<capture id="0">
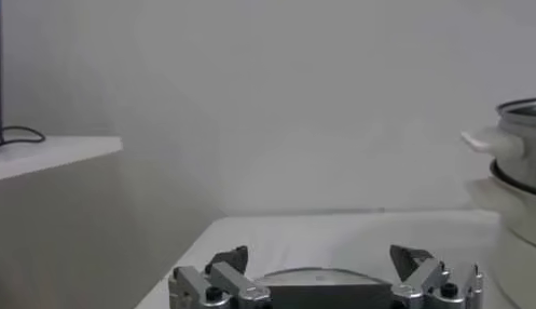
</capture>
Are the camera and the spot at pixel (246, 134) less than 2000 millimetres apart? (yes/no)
yes
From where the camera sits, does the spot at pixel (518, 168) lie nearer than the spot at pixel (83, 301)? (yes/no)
yes
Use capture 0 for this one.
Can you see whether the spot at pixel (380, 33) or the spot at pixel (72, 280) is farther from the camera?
spot at pixel (72, 280)
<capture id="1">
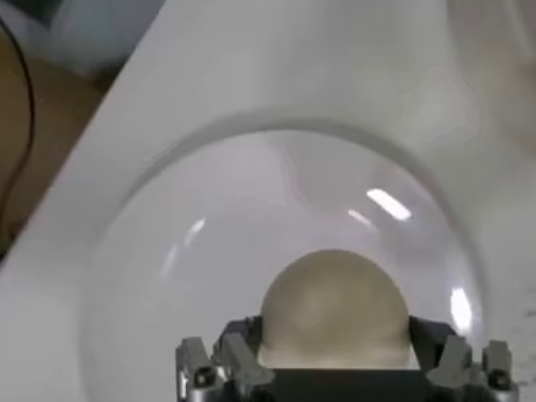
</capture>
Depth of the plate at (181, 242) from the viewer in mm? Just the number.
362
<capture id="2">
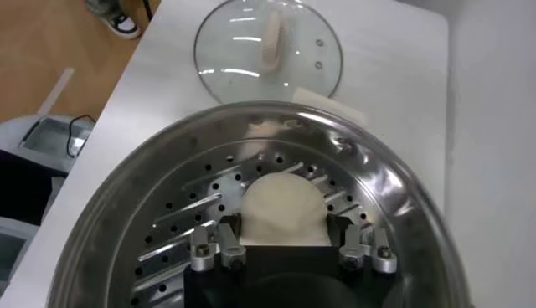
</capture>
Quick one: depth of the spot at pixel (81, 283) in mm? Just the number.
202
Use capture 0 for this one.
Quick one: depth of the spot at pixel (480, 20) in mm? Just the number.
578
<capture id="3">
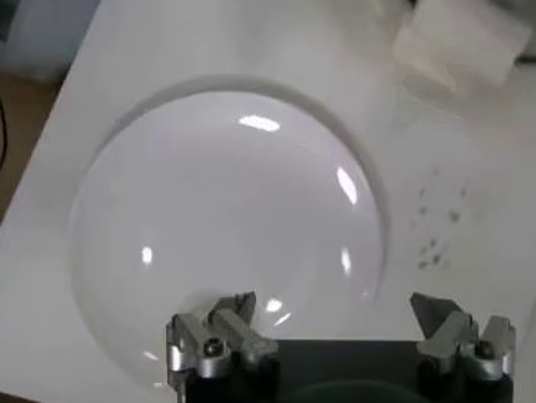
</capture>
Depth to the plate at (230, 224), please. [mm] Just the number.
447
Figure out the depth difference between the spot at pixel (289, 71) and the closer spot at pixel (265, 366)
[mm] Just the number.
303
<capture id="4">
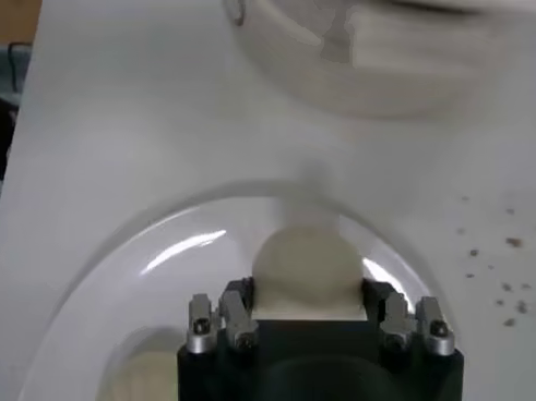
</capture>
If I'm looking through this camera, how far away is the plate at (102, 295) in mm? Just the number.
276
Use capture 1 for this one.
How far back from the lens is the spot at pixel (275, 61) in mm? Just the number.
374
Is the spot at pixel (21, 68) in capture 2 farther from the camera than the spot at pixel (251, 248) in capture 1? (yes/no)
yes
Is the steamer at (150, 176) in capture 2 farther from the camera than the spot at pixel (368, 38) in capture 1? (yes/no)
no
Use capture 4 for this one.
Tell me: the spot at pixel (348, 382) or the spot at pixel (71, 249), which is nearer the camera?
spot at pixel (348, 382)
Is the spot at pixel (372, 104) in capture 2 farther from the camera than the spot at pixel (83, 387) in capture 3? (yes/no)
yes
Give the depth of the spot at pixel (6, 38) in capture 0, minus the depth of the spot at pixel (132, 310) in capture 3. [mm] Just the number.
380
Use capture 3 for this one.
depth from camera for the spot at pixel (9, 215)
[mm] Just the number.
432
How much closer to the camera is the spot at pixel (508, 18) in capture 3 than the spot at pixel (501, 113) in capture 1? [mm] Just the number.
117
